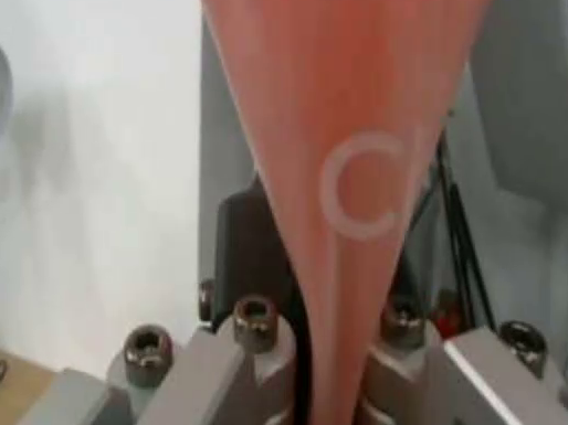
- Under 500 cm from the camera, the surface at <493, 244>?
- Yes.
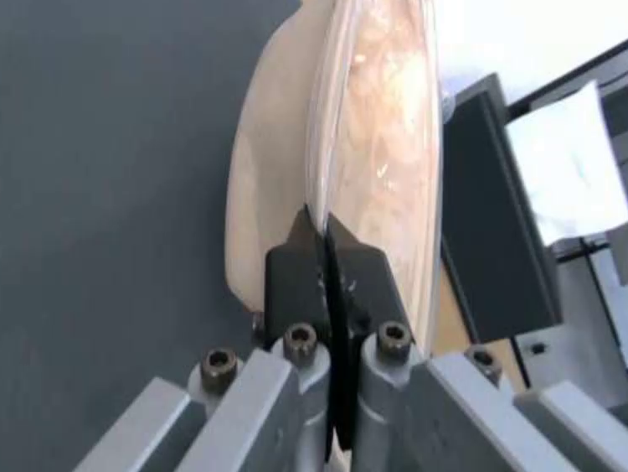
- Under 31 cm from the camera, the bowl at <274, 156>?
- Yes.
